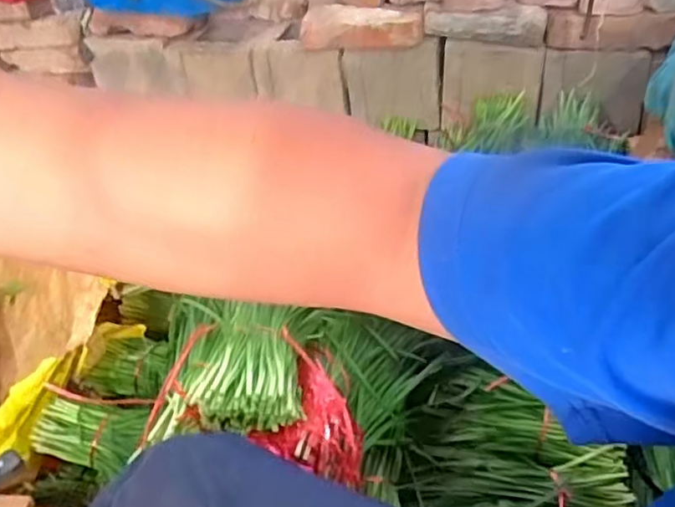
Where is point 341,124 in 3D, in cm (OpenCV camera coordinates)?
(0.2, -5.3, 26.2)

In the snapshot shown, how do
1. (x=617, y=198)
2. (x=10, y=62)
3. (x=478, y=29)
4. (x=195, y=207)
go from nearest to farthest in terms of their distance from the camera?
(x=617, y=198)
(x=195, y=207)
(x=478, y=29)
(x=10, y=62)

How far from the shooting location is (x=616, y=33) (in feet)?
3.685

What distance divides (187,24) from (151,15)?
3.81 inches

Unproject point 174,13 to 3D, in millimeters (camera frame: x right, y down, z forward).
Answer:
(-374, -552, 1481)

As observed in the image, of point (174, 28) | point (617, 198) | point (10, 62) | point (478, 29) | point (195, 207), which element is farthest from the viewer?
point (10, 62)

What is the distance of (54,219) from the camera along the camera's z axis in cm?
21.9

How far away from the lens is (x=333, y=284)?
0.261m

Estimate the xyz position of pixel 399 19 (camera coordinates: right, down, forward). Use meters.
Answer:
(0.120, -0.453, 1.222)

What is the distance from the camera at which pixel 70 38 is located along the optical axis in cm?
154.7

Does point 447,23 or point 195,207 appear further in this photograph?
point 447,23

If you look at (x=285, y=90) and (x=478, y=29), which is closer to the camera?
(x=478, y=29)

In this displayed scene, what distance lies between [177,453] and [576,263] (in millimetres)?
439

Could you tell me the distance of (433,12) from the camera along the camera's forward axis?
1248 mm

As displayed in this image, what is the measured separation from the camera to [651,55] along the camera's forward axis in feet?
3.791

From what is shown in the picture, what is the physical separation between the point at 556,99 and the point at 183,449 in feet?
3.135

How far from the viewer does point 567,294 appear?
21.3 centimetres

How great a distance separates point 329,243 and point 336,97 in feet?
4.019

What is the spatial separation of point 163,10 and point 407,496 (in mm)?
1194

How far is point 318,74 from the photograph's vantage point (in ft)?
4.508

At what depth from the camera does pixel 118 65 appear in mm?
1503

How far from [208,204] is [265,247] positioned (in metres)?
0.026

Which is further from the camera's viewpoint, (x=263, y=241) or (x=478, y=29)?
(x=478, y=29)
